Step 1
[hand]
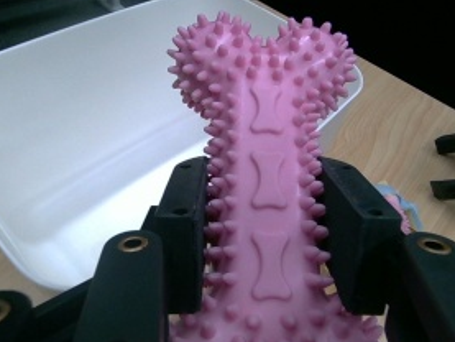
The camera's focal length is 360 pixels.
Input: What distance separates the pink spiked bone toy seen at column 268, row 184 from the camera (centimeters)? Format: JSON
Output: {"estimate_cm": 8.0}
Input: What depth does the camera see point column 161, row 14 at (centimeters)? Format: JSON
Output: {"estimate_cm": 30.9}
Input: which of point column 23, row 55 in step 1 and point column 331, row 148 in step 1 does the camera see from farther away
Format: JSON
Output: {"estimate": "point column 331, row 148 in step 1"}
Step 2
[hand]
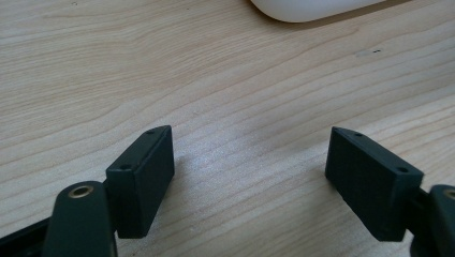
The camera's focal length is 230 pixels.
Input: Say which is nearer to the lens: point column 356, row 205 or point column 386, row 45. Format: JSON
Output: {"estimate": "point column 356, row 205"}
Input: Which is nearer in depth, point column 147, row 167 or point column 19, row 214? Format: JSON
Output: {"estimate": "point column 147, row 167"}
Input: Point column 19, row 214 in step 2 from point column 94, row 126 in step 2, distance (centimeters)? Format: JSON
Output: {"estimate_cm": 4.8}
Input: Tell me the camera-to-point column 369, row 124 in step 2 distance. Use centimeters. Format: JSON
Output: {"estimate_cm": 11.8}
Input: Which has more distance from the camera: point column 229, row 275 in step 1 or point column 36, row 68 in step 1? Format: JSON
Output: {"estimate": "point column 36, row 68 in step 1"}
